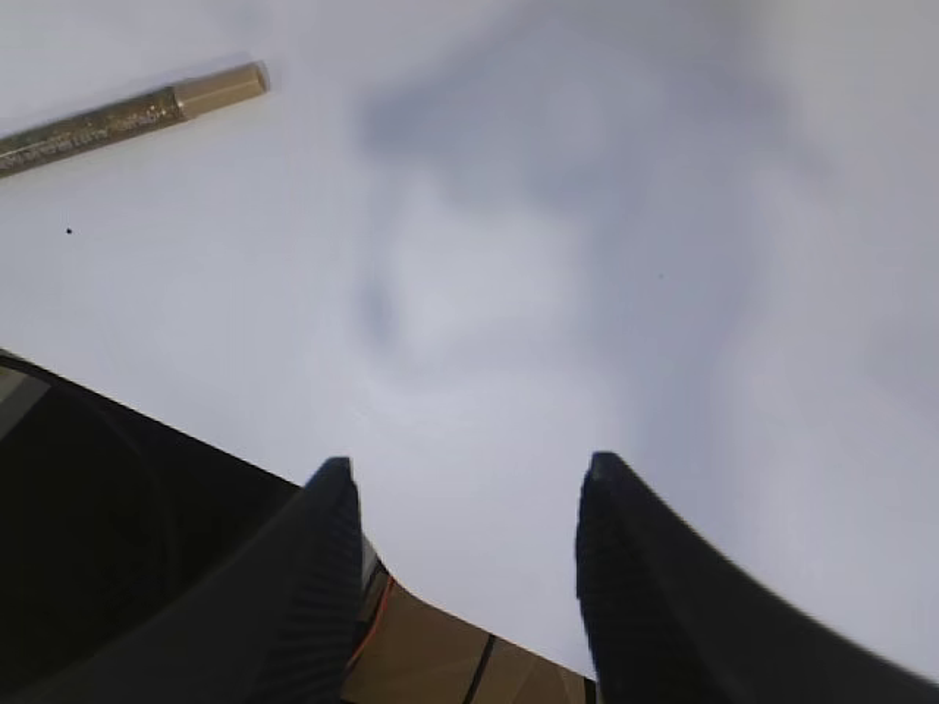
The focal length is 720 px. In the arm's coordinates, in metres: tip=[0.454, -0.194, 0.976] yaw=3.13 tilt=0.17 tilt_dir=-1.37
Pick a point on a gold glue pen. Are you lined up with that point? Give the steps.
Gold glue pen: pixel (134, 116)
Going straight down, the gripper lands at: (471, 271)
Gap right in the picture ≈ -0.130 m
Gap up in the picture ≈ 0.062 m
Picture right, in the arm's axes = (cos(yaw), sin(yaw)) = (cos(3.13), sin(3.13)) = (-1.000, 0.012)
Picture up, in the arm's axes = (-sin(yaw), cos(yaw)) = (-0.012, -1.000)
Move = gap right × picture right + gap up × picture up = -0.130 × (-1.000, 0.012) + 0.062 × (-0.012, -1.000) = (0.129, -0.064) m
Goal = tip + move = (0.454, -0.194) + (0.129, -0.064) = (0.583, -0.258) m
Distance to move = √(0.129² + (-0.064)²) = 0.144 m
Lined up (within 0.02 m)? 0.144 ≥ 0.02, so no
